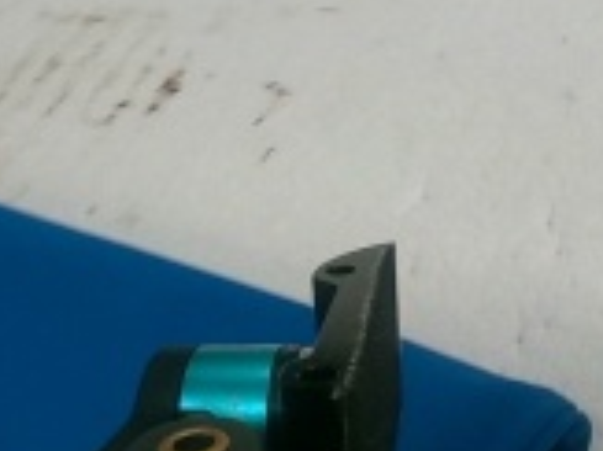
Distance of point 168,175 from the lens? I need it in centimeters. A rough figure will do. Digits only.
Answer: 20
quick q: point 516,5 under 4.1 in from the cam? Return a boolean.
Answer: False
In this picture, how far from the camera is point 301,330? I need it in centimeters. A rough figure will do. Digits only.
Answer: 15
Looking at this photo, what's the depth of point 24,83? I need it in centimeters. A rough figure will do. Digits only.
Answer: 25
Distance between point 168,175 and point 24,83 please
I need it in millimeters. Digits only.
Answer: 72
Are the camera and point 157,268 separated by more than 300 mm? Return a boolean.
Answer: False
